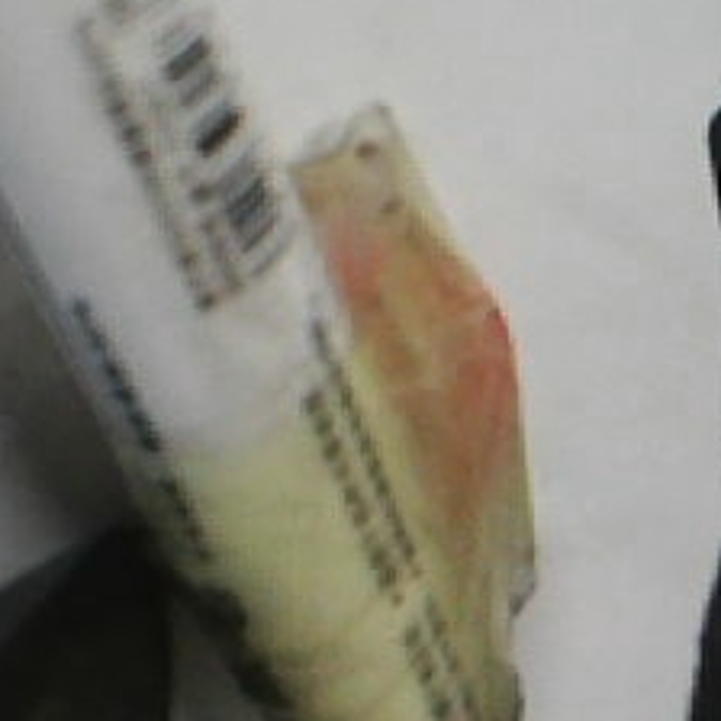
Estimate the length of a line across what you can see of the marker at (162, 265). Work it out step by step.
Actual size ≈ 1.6 cm
Endpoints: (49, 323), (302, 196)
Apparent size = √((302 - 49)² + (323 - 196)²) = 283 px
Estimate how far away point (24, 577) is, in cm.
10.4
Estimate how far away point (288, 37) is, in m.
0.107
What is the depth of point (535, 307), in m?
0.127
